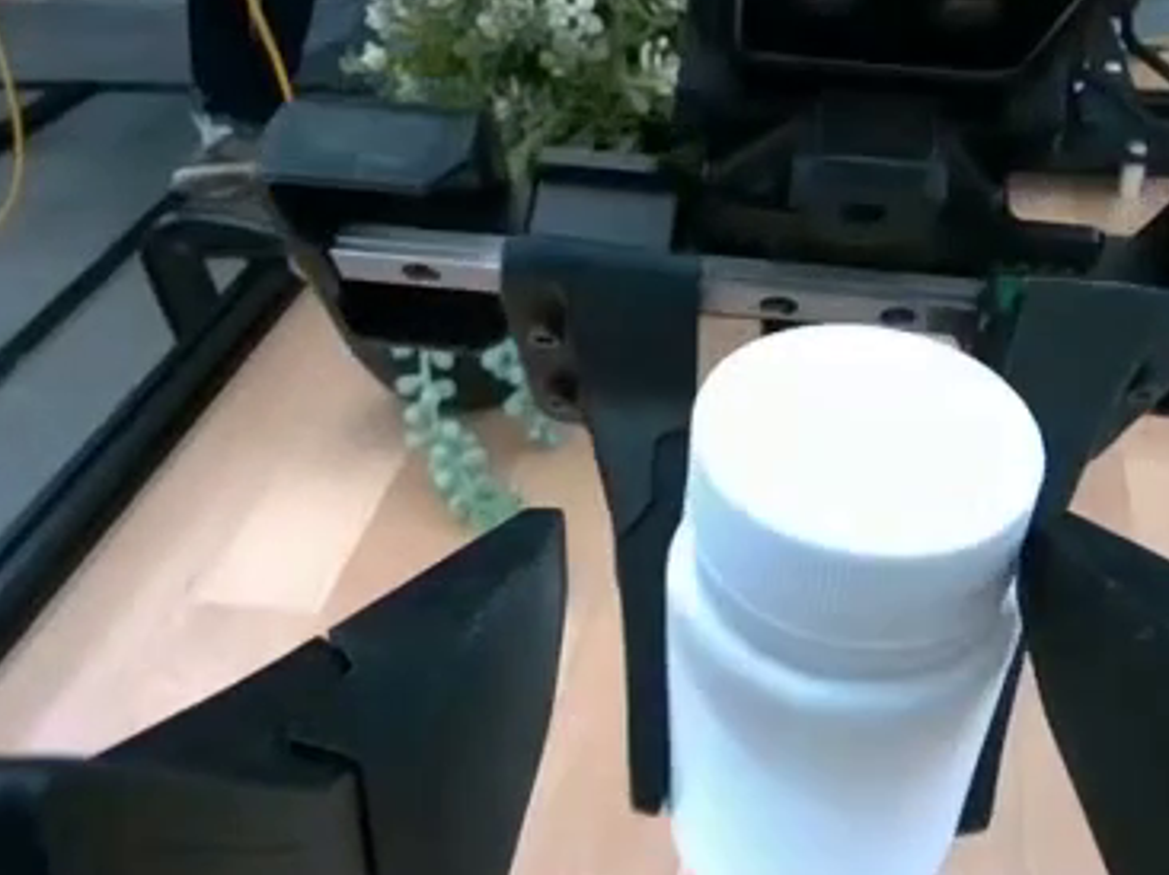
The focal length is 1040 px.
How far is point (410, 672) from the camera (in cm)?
7.0
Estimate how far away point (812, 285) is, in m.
0.175
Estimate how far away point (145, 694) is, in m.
0.338
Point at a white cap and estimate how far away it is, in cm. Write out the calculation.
Pixel: (863, 435)
Opposite edges: (691, 472), (1032, 505)
Apparent span = √((1032 - 691)² + (505 - 472)²) = 343 px
Real span ≈ 3.3 cm
Distance from the camera = focal length × real span / apparent span = 1040 × 3.3 / 343 = 10.0 cm
